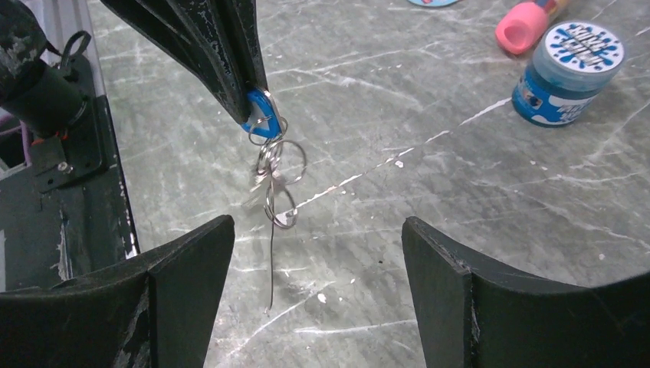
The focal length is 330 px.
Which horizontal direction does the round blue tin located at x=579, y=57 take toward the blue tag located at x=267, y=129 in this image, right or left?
left
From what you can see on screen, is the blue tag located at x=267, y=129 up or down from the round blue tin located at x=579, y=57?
down
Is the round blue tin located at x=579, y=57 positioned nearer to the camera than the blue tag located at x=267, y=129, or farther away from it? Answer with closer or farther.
farther
